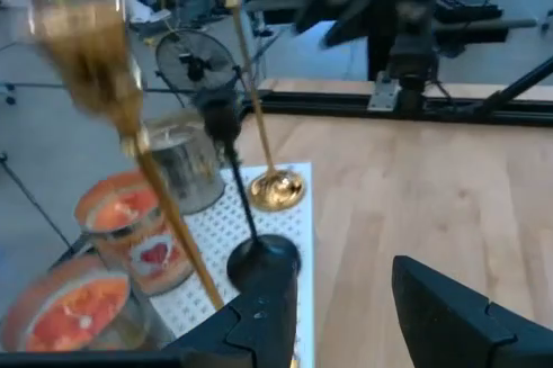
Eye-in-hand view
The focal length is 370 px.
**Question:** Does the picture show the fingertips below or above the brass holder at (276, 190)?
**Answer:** Below.

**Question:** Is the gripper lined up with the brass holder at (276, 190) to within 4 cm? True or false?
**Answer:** False.

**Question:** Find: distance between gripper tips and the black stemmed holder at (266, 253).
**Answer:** Approx. 21.4 cm.

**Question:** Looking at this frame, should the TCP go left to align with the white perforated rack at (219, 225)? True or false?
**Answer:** True.

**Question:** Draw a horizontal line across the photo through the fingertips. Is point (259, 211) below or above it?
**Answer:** Above.

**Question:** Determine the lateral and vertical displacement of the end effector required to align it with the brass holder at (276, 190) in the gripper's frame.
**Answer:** 4.6 cm to the left; 6.7 cm down.

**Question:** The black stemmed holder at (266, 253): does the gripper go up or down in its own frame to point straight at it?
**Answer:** Down.

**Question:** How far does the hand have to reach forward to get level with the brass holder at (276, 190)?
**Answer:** Approx. 28.8 cm.

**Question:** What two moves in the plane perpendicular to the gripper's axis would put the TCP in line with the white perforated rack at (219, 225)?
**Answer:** 10.5 cm to the left; 9.6 cm down.

